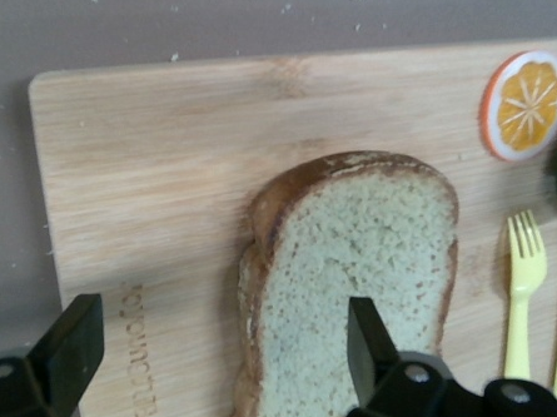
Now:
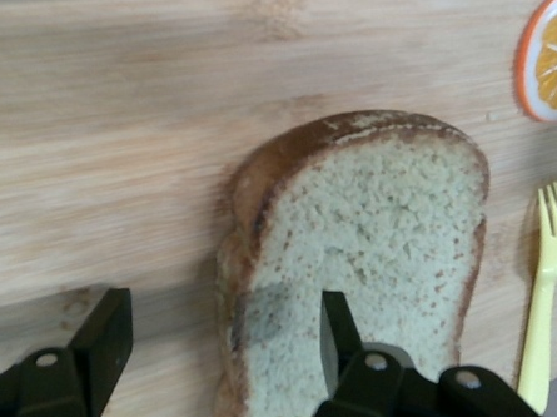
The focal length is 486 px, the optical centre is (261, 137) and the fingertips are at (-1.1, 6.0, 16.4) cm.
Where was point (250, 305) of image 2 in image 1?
[265, 301]
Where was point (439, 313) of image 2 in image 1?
[421, 319]
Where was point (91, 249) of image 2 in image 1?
[146, 254]
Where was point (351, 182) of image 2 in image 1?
[344, 206]
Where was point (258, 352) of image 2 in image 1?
[271, 341]
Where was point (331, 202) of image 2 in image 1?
[328, 221]
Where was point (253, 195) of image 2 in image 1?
[269, 215]
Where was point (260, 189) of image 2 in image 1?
[274, 210]
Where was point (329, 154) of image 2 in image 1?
[327, 184]
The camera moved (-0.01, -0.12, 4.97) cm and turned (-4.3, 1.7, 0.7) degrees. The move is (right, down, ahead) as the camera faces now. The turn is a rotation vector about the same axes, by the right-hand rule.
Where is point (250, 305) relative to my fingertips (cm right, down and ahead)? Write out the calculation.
Match in image 1: (265, 301)
Lens distortion: small
Corrected for the turn = (265, 301) rotated by (4.3, -1.7, -0.7) degrees = (252, 261)
Disparity in y = 261 - 305 = -44 px
Pixels from centre = 261 - 137 = 124 px
Depth = (focal length * move down - pixels from centre * move ahead) / disparity = (486 * (-0.12) - 124 * 4.97) / (-44) = (-58.32 - 616.28) / (-44) = -674.6 / (-44) = 15.3 cm
Right of the camera = (x - centre x) * depth / focal length = (250 - 261) * 15.3 / 486 = -0.3 cm
Down from the camera = (y - centre y) * depth / focal length = (305 - 137) * 15.3 / 486 = 5.3 cm
Offset = (right, down, depth) - fingertips = (-0.3, 5.3, 15.3) - (-1.1, 6.0, 16.4) = (0.8, -0.7, -1.1) cm
Between the fingers? yes
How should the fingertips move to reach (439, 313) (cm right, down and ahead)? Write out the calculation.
Match in image 1: (421, 319)
Lens distortion: small
Corrected for the turn = (421, 319) rotated by (4.3, -1.7, -0.7) degrees = (403, 275)
Disparity in y = 275 - 313 = -38 px
Pixels from centre = 275 - 137 = 138 px
Depth = (focal length * move down - pixels from centre * move ahead) / disparity = (486 * (-0.12) - 138 * 4.97) / (-38) = (-58.32 - 685.86) / (-38) = -744.18 / (-38) = 19.6 cm
Right of the camera ~ 7.3 cm
Down from the camera ~ 7.2 cm
Offset = (right, down, depth) - fingertips = (7.3, 7.2, 19.6) - (-1.1, 6.0, 16.4) = (8.4, 1.2, 3.2) cm
Between the fingers? no
